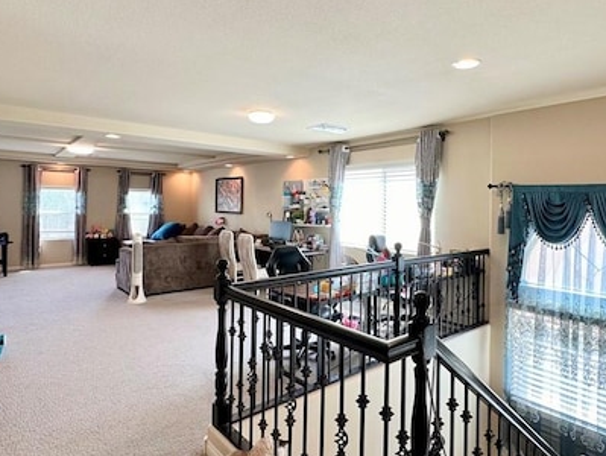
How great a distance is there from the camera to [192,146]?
5864 mm

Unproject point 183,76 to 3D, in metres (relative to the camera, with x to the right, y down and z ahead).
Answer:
(-0.94, -1.21, 3.06)

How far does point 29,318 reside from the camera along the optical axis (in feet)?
16.7

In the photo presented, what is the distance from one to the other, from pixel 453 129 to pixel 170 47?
333 cm

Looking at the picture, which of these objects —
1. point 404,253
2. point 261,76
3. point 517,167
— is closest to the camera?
point 261,76

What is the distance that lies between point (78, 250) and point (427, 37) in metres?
9.38

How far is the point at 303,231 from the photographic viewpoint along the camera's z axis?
22.8 ft

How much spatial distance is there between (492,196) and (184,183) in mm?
8398

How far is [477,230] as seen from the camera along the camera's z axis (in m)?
4.32

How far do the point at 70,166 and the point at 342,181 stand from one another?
6.84 metres

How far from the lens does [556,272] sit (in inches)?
142

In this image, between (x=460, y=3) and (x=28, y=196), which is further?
(x=28, y=196)

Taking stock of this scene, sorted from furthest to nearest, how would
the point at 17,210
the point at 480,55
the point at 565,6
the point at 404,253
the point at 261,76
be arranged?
1. the point at 17,210
2. the point at 404,253
3. the point at 261,76
4. the point at 480,55
5. the point at 565,6

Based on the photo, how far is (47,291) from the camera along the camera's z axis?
21.8 ft

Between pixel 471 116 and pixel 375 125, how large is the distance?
1.12 meters

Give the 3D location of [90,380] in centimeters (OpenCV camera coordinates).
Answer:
(-173, 123, 335)

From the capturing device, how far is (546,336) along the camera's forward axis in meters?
3.70

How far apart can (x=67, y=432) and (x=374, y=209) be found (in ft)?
14.0

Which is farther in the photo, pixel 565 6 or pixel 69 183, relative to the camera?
pixel 69 183

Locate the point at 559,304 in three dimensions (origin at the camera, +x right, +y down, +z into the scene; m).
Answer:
(2.39, 0.70, 3.58)

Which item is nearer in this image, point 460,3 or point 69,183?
point 460,3

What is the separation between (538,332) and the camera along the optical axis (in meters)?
3.75

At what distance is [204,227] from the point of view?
9470mm
